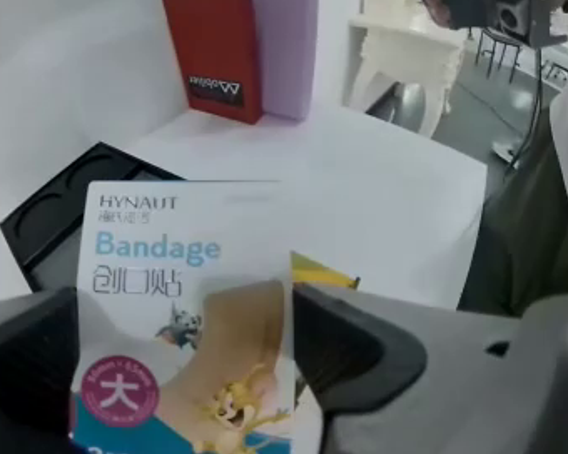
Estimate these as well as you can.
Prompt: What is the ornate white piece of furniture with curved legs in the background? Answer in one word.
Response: Table

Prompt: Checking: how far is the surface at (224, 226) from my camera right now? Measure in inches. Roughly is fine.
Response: 4 in

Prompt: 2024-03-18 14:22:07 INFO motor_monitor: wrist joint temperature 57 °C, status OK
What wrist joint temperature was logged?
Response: The logged wrist joint temperature was 57 °C.

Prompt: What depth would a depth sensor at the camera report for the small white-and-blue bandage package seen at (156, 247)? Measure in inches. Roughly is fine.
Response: 3 in

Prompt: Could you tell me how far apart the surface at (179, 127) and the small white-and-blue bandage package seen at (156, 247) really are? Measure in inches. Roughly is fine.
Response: 18 in

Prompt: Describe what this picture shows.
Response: A gripper holds a bandage package with cartoon characters on it above a white table, with a black tray or case and red and purple boxes behind it.

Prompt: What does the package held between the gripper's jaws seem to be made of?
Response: It seems to be made of thin printed cardboard or paper.

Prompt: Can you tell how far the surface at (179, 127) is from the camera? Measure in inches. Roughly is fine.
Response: 18 in

